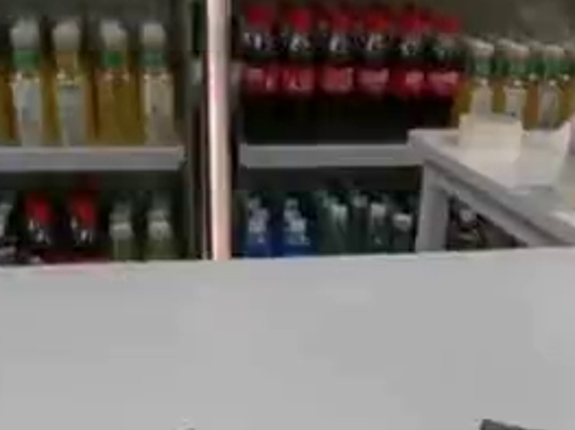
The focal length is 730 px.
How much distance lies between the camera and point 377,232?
4.784 ft

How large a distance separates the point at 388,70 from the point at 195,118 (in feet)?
1.30

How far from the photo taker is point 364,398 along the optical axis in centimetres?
41.5

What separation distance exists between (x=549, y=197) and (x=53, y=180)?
0.99 meters

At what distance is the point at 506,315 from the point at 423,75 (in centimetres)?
93.6

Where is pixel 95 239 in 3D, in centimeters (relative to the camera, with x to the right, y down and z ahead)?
(-35.0, 4.6, 134.3)

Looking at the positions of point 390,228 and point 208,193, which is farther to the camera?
point 390,228

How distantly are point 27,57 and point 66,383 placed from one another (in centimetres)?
97.4

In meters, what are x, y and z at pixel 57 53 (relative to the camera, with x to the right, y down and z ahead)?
(-0.387, -0.270, 1.278)

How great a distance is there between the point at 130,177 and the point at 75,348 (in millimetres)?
1089

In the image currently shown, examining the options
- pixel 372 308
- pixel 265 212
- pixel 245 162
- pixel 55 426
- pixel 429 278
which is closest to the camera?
pixel 55 426

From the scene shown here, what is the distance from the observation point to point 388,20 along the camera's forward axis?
143.1 centimetres

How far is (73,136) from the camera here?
1304 mm

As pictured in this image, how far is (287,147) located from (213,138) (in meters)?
0.17

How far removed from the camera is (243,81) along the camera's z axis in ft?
4.36

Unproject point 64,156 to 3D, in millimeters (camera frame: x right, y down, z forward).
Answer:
(-382, -98, 1281)

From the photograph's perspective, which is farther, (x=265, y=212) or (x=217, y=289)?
(x=265, y=212)

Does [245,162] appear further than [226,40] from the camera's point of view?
Yes

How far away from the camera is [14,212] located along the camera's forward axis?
1.43 metres

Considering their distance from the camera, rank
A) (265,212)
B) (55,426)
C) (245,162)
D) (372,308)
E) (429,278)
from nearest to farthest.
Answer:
(55,426)
(372,308)
(429,278)
(245,162)
(265,212)

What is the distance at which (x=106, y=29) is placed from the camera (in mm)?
1301

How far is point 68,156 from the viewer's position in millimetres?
1282

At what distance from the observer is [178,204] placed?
151.7 cm
